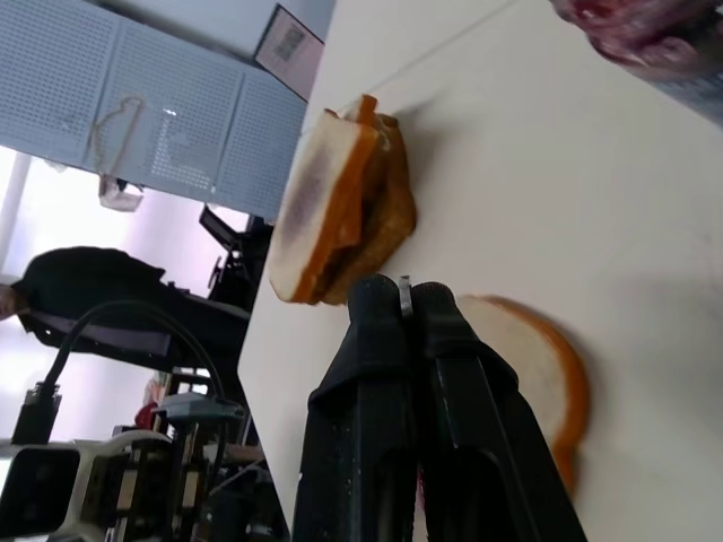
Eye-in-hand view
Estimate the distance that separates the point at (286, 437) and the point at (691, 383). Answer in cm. Approx. 36.1 cm
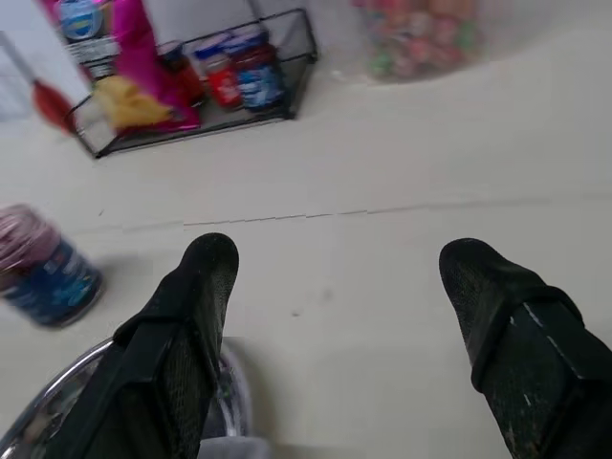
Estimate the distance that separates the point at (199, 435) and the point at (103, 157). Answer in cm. Approx. 52.8 cm
